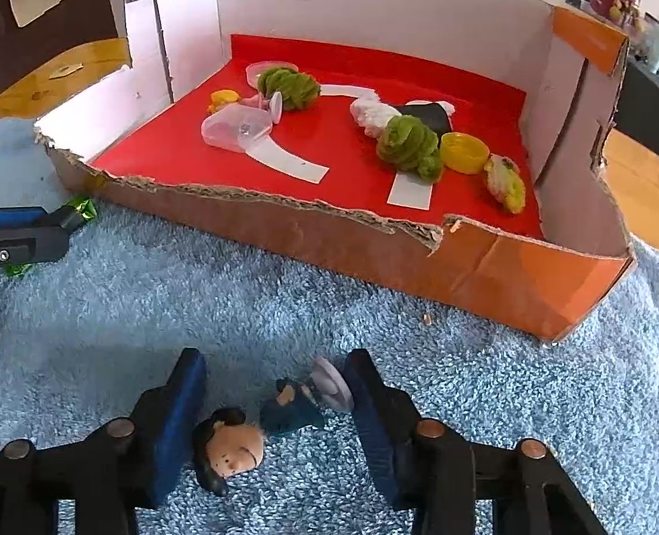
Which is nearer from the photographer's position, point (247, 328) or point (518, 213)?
point (247, 328)

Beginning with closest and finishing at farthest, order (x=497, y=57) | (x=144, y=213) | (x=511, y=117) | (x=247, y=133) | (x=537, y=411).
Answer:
1. (x=537, y=411)
2. (x=144, y=213)
3. (x=247, y=133)
4. (x=497, y=57)
5. (x=511, y=117)

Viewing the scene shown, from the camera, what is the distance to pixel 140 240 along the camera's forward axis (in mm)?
155

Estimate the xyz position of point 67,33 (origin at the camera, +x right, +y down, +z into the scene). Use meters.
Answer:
(-0.972, -0.933, 0.907)

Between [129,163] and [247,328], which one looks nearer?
[247,328]

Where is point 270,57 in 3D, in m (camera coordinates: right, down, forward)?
(-0.045, -0.184, 0.277)

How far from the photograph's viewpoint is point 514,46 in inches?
8.20

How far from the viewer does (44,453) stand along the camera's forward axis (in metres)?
0.055

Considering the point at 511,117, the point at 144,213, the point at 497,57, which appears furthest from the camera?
the point at 511,117

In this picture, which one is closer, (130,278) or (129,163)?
(130,278)

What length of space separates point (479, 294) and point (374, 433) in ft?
0.213

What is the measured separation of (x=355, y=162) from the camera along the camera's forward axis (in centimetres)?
19.3

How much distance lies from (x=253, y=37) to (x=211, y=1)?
0.052 metres

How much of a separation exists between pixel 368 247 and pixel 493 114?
211mm

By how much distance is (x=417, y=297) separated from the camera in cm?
14.5

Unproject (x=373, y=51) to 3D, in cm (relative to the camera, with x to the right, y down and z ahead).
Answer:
(4.1, -17.0, 25.2)

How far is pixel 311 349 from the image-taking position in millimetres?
129

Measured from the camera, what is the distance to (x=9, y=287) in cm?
13.0

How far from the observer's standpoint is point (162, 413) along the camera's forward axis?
76 millimetres

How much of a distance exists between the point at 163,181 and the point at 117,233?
0.037 meters

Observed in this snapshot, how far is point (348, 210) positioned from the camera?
9.3 centimetres

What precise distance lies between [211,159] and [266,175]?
0.116 ft

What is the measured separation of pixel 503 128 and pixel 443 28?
0.286 ft
